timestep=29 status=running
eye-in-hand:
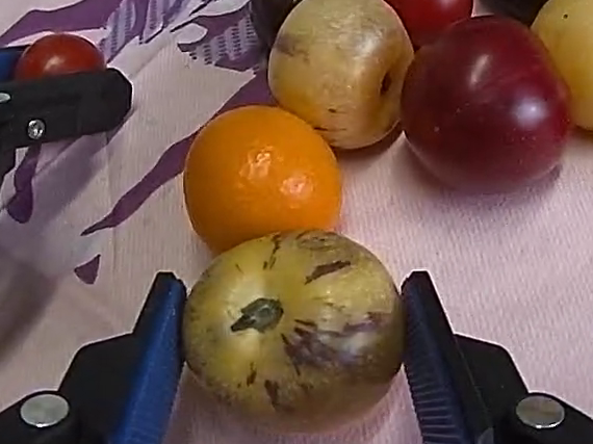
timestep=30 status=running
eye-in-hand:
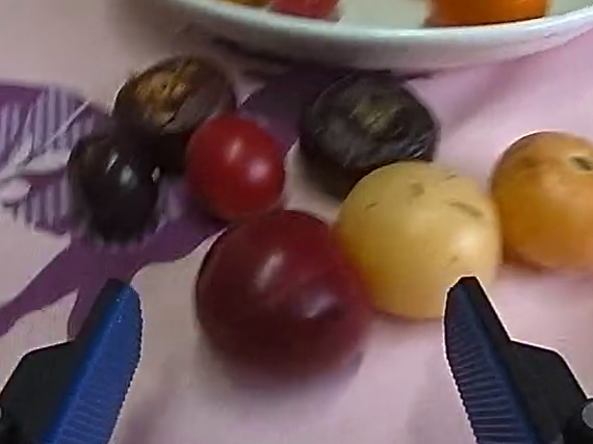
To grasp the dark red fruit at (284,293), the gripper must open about 36 mm.
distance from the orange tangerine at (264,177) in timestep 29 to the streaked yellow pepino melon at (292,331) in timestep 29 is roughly 41 mm
